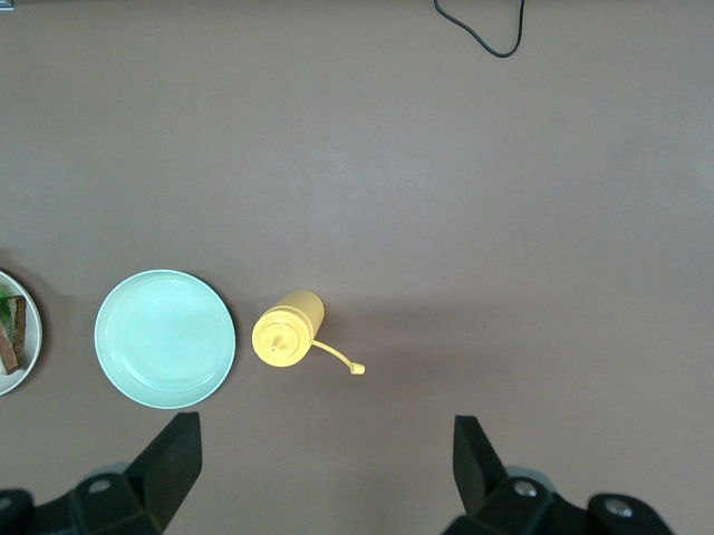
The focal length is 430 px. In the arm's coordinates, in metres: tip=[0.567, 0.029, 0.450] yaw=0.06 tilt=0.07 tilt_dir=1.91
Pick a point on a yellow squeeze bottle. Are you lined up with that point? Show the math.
Yellow squeeze bottle: pixel (283, 333)
Where the gripper would land: (355, 294)
Gap right in the image ≈ -0.070 m
Gap up in the image ≈ -0.021 m
Image right, in the arm's axes = (cos(yaw), sin(yaw)) = (cos(0.06), sin(0.06)) = (0.998, 0.060)
Image up, in the arm's axes = (-sin(yaw), cos(yaw)) = (-0.060, 0.998)
Move = gap right * image right + gap up * image up = -0.070 * (0.998, 0.060) + (-0.021) * (-0.060, 0.998) = (-0.069, -0.025) m
Goal = tip + move = (0.567, 0.029) + (-0.069, -0.025) = (0.498, 0.004) m
Distance to move = sqrt((-0.069)^2 + (-0.025)^2) = 0.073 m
Lined up (within 0.02 m)? 0.073 >= 0.02, so no
